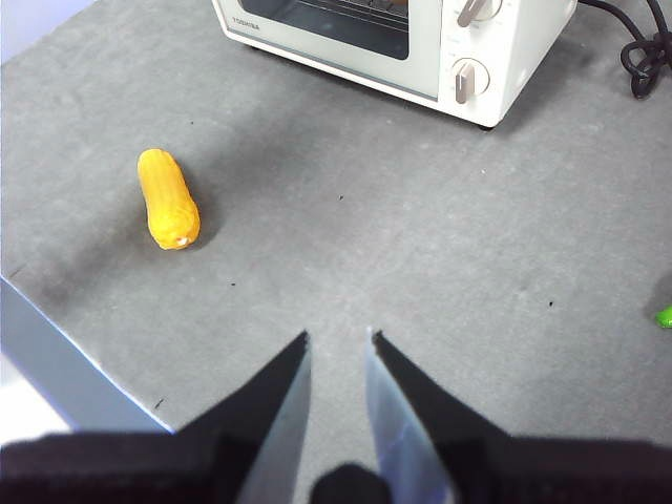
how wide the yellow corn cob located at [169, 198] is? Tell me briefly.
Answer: My estimate is 4.2 centimeters.
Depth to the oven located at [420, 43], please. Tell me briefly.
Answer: Maybe 43.4 centimeters.
